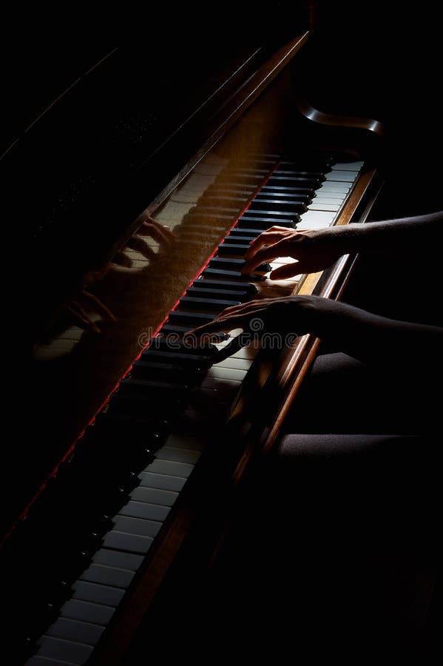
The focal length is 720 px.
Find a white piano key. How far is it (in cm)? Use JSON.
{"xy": [75, 630], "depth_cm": 67.4}
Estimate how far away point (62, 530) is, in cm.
73.2
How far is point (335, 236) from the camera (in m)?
0.977
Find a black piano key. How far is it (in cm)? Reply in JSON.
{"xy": [166, 371], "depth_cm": 87.2}
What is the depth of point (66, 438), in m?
0.799
